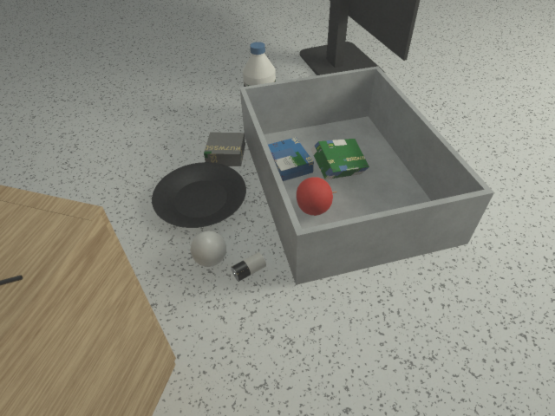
the box at (290, 159) depth value	78.5 centimetres.
the surface at (381, 172) depth value	79.8 centimetres.
the monitor at (373, 18) depth value	89.3 centimetres.
the battery at (248, 266) depth value	62.2 centimetres.
